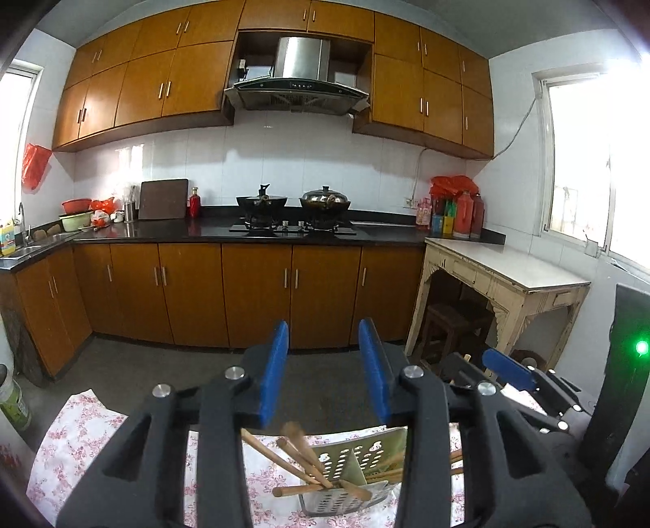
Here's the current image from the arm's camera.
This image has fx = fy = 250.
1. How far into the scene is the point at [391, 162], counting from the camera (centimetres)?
181.9 centimetres.
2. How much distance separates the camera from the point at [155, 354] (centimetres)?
127.3 centimetres.
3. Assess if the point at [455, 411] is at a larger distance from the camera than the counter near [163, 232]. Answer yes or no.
No.
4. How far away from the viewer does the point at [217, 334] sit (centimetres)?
138.4 centimetres.
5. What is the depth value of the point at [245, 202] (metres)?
1.377 metres.
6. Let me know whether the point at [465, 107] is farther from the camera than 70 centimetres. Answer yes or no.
Yes.
